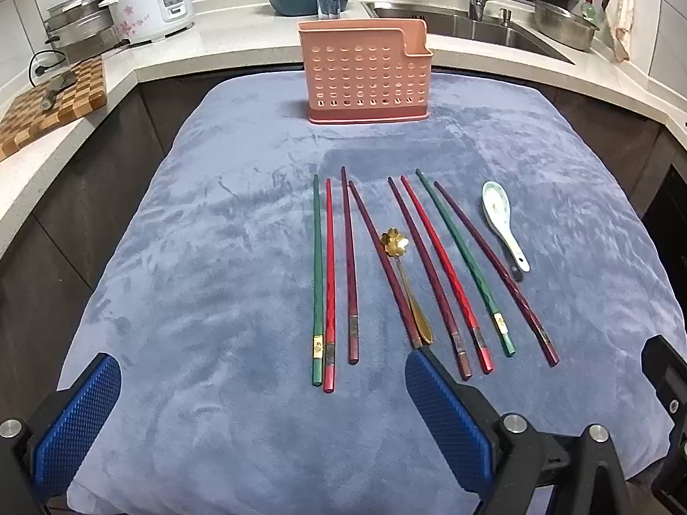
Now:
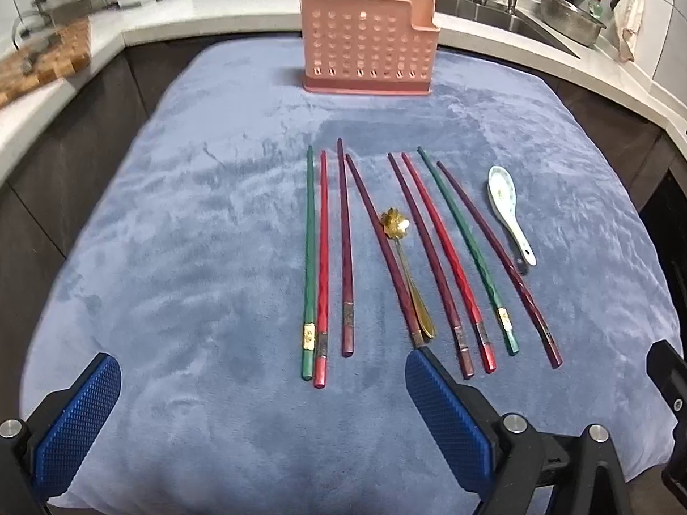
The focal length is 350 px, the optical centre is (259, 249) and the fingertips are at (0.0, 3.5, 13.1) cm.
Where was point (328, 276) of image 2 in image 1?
[334, 292]
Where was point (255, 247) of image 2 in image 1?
[269, 271]
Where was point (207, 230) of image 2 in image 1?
[225, 257]
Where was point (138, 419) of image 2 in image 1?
[164, 426]
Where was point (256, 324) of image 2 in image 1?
[271, 339]
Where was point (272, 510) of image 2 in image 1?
[287, 505]
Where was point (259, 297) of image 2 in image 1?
[273, 315]
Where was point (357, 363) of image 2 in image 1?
[363, 370]
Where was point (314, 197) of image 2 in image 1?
[320, 222]
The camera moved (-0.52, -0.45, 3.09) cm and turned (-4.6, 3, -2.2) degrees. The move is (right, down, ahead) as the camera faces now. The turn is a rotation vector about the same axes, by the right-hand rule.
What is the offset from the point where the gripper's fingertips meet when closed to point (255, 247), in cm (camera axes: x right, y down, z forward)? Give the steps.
In image 1: (269, 271)
Lens distortion: small
With the camera's turn undone = (269, 271) rotated by (4.6, -3, 2.2) degrees = (250, 243)
Parallax in x = 250 - 255 = -5 px, too small to triangulate
Depth by eye: about 29.1 cm
Right of the camera = (x - centre x) * depth / focal length = (255 - 259) * 29.1 / 350 = -0.3 cm
Down from the camera = (y - centre y) * depth / focal length = (247 - 249) * 29.1 / 350 = -0.2 cm
From the fingertips = (right, down, depth) - fingertips = (-0.3, -0.2, 29.1) - (0.0, 3.5, 13.1) = (-0.3, -3.7, 16.0) cm
Between the fingers? no
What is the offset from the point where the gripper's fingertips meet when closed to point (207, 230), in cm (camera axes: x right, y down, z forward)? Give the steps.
In image 1: (225, 257)
Lens distortion: small
With the camera's turn undone = (225, 257) rotated by (4.6, -3, 2.2) degrees = (207, 227)
Parallax in y = 227 - 230 = -3 px, too small to triangulate
Depth by eye: about 30.5 cm
Right of the camera = (x - centre x) * depth / focal length = (207 - 259) * 30.5 / 350 = -4.5 cm
Down from the camera = (y - centre y) * depth / focal length = (230 - 249) * 30.5 / 350 = -1.7 cm
From the fingertips = (right, down, depth) - fingertips = (-4.5, -1.7, 30.5) - (0.0, 3.5, 13.1) = (-4.5, -5.2, 17.4) cm
Between the fingers? no
